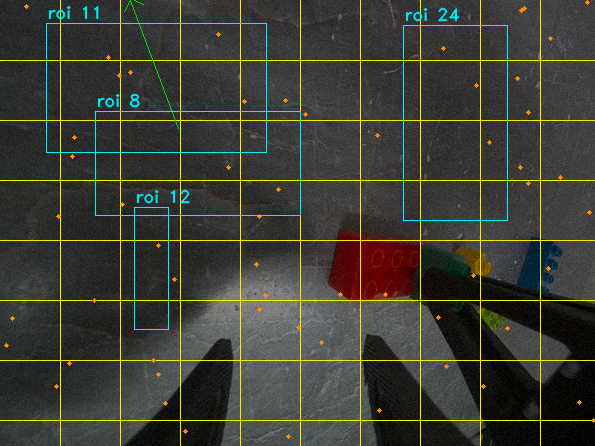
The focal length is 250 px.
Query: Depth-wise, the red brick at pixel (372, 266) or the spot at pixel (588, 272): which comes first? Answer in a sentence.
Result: Weighing the red brick at pixel (372, 266) against the spot at pixel (588, 272) for camera distance, the nearer is the red brick at pixel (372, 266).
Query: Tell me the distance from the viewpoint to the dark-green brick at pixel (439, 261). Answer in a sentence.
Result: The dark-green brick at pixel (439, 261) is at a depth of 14.3 centimeters.
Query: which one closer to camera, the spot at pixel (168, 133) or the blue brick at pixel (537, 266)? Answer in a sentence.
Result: Of the spot at pixel (168, 133) and the blue brick at pixel (537, 266), nearest the camera position is the spot at pixel (168, 133).
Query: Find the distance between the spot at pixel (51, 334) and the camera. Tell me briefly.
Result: The spot at pixel (51, 334) sits 8.6 centimeters from the camera.
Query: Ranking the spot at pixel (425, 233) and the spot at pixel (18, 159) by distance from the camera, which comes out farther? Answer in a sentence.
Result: Of the spot at pixel (425, 233) and the spot at pixel (18, 159), the one with the larger depth is the spot at pixel (425, 233).
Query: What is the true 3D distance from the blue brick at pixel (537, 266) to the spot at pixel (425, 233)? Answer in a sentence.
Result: The distance from the blue brick at pixel (537, 266) to the spot at pixel (425, 233) is 22.3 centimeters.
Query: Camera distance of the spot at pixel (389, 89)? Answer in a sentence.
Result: Measured from the camera, the spot at pixel (389, 89) is 14.2 centimeters away.
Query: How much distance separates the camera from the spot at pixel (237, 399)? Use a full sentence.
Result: The distance between the camera and the spot at pixel (237, 399) comes out to 13.0 centimeters.
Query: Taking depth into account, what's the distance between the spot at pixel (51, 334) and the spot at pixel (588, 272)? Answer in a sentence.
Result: The Euclidean distance from the spot at pixel (51, 334) to the spot at pixel (588, 272) measures 80.7 centimeters.
